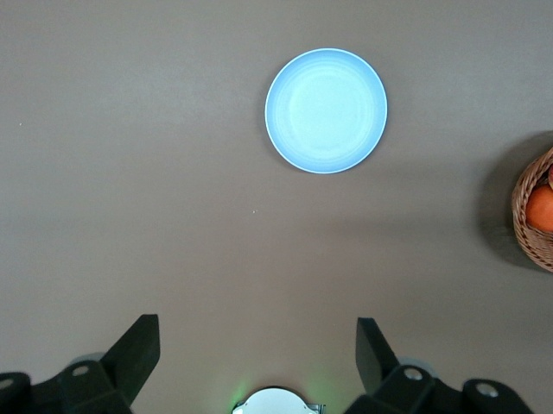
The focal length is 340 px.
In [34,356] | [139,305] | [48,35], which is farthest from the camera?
[34,356]

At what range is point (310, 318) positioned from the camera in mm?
671

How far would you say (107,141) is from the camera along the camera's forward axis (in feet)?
1.988

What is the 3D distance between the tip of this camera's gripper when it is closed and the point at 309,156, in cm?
44.8

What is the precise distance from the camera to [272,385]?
2.353ft

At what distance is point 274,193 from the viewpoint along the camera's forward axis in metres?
0.612

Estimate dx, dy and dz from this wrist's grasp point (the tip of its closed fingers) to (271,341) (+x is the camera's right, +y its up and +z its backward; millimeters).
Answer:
(-5, -209, -526)

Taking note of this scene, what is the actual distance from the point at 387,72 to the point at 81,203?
60.4cm

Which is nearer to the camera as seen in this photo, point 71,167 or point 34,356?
point 71,167

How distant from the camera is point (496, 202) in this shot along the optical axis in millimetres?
592

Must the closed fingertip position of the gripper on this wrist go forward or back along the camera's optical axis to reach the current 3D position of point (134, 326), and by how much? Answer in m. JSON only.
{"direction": "back", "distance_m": 0.027}

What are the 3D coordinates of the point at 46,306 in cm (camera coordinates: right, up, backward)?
(-49.2, -20.3, -70.1)

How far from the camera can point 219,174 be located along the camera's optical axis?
0.610m

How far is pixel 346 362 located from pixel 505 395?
25.94 inches

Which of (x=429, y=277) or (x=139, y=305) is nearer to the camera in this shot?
(x=429, y=277)

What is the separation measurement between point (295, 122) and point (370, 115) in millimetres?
124

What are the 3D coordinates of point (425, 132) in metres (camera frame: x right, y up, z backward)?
(0.250, 0.134, -0.570)

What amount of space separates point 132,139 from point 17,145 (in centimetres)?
22.3

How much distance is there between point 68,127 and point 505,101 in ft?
2.492

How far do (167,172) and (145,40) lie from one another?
0.225 m

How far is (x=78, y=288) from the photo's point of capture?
686 mm

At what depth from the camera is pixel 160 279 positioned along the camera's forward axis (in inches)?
26.38

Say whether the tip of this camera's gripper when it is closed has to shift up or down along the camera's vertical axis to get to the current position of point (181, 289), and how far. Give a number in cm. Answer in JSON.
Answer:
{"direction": "down", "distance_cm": 9.6}

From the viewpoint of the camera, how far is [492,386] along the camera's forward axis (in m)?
0.095

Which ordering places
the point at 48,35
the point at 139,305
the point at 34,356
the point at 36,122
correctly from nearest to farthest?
the point at 48,35 < the point at 36,122 < the point at 139,305 < the point at 34,356

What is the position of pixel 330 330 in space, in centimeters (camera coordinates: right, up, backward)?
(10.4, -24.3, -67.5)

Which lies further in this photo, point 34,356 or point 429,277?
point 34,356
